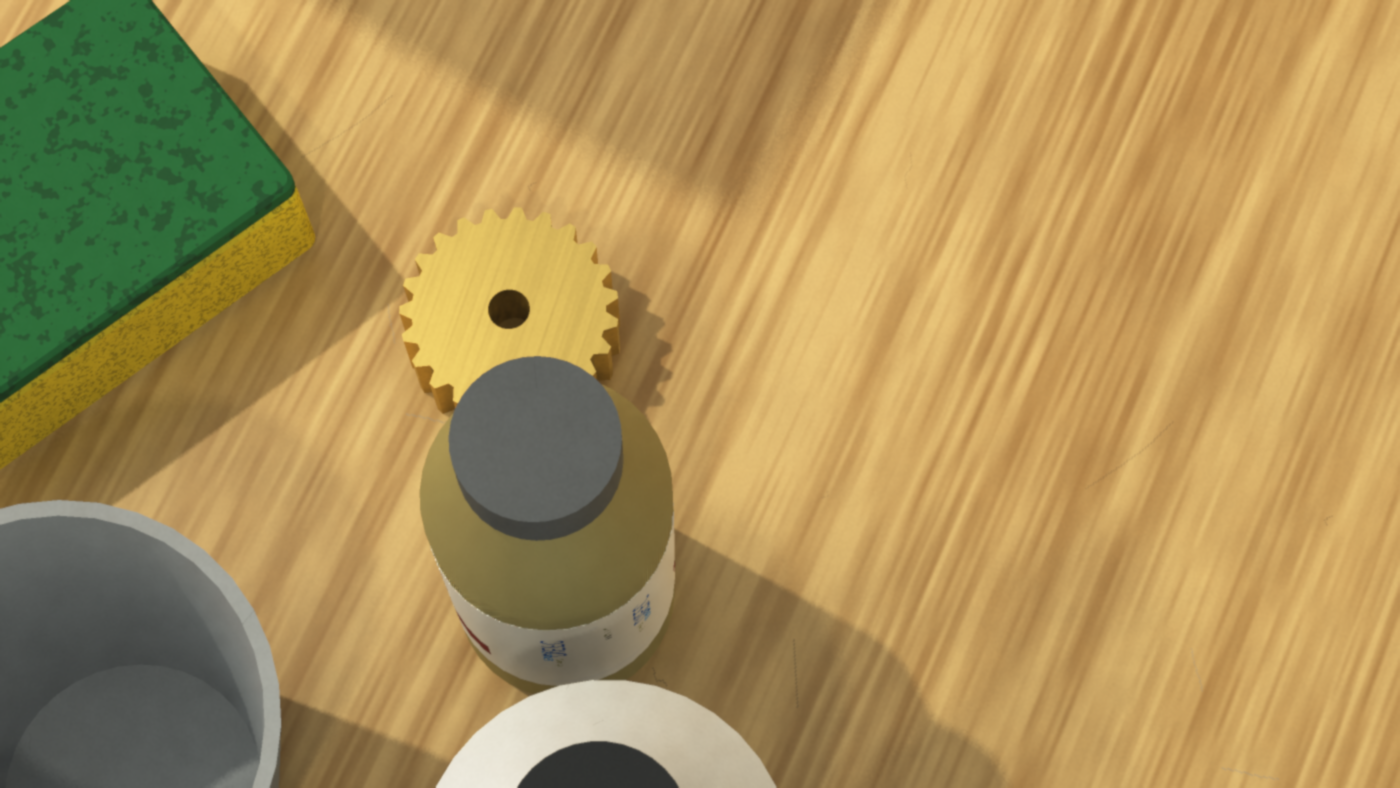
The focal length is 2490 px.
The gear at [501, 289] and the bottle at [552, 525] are 12.4 cm apart.
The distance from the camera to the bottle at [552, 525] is 43.0 cm.
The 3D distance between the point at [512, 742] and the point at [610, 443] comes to 5.4 cm.
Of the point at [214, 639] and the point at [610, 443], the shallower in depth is the point at [610, 443].
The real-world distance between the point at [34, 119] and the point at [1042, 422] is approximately 23.0 cm.
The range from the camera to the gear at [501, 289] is 54.4 cm.
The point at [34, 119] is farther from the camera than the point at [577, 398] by 10.2 cm.
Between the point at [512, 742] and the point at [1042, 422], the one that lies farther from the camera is the point at [1042, 422].
